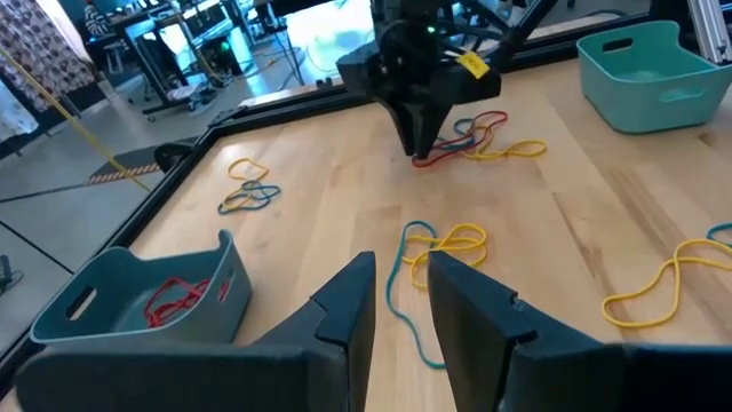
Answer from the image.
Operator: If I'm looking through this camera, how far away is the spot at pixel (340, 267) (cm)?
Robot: Depth: 33.6 centimeters.
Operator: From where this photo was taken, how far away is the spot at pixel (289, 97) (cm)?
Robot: Maybe 69.4 centimeters.
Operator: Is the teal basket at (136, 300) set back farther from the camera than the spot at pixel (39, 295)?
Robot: No.
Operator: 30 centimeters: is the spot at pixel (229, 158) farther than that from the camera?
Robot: Yes.
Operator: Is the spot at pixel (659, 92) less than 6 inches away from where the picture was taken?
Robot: No.
